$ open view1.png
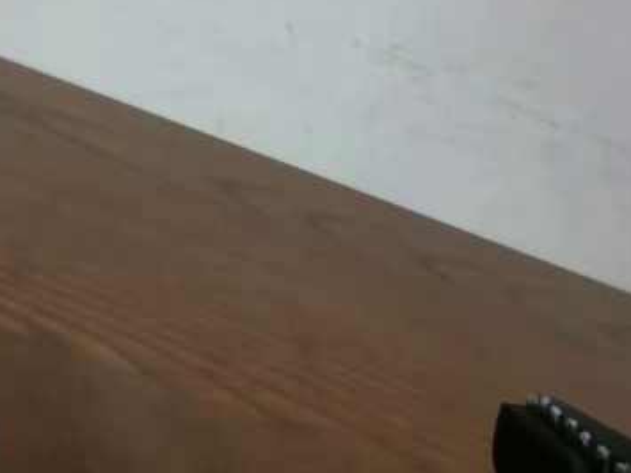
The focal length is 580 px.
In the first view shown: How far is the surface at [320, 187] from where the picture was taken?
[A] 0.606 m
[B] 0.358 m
[A] 0.606 m
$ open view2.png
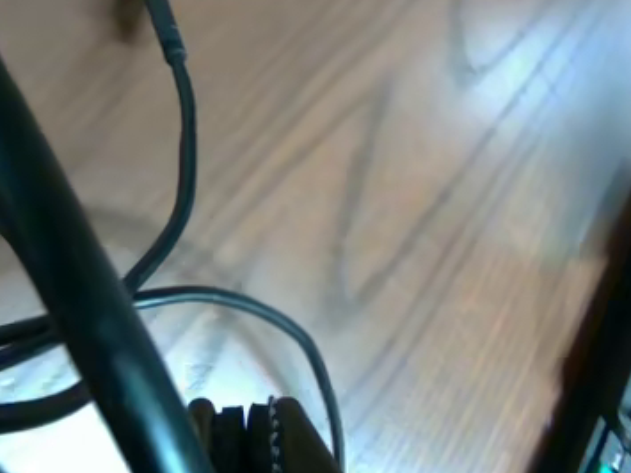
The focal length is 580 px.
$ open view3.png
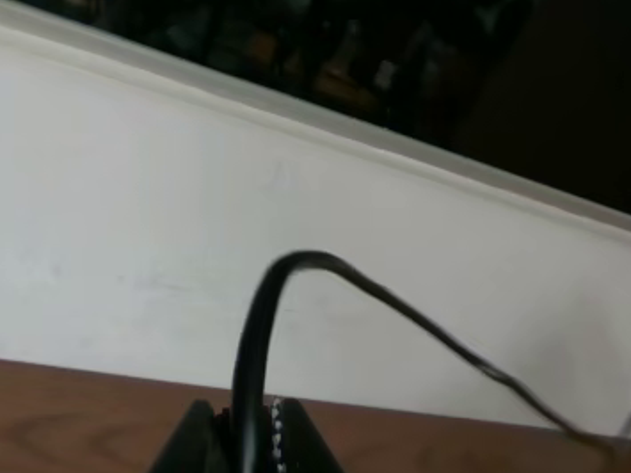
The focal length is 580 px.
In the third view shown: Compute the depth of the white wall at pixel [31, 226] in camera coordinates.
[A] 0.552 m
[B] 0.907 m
[A] 0.552 m
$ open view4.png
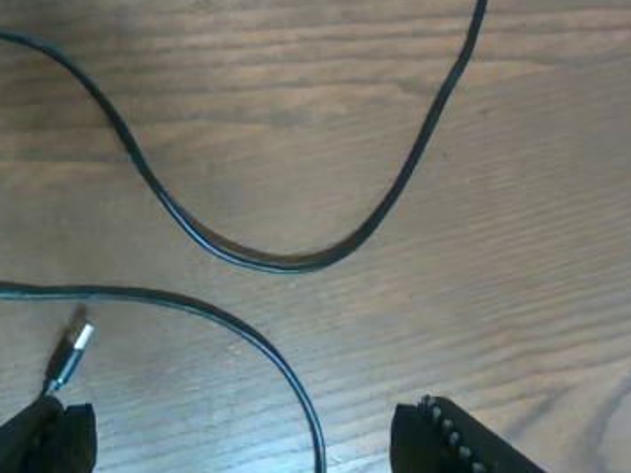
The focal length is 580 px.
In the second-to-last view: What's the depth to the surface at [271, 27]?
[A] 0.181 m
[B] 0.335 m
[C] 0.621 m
[C] 0.621 m
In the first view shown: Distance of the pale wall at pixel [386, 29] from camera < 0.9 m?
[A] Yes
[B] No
[A] Yes
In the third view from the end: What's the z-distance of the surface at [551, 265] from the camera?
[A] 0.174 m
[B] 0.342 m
[B] 0.342 m
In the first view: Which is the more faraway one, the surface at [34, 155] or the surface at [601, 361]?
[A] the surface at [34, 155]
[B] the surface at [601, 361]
[B] the surface at [601, 361]
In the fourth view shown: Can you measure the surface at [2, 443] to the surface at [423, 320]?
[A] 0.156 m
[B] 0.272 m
[B] 0.272 m
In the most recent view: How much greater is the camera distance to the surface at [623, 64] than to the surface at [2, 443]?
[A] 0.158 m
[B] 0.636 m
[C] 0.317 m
[C] 0.317 m
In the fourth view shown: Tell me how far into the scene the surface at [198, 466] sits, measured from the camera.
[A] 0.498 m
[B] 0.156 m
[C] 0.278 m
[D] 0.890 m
[C] 0.278 m
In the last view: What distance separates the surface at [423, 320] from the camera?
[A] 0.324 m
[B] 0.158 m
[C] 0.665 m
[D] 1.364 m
[A] 0.324 m
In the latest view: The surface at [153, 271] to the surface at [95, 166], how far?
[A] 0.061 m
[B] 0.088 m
[A] 0.061 m
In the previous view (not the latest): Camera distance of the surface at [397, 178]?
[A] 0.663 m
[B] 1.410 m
[A] 0.663 m
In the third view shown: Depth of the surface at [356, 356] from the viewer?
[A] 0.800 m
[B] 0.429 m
[A] 0.800 m
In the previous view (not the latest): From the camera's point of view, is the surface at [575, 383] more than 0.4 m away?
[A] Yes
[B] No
[A] Yes
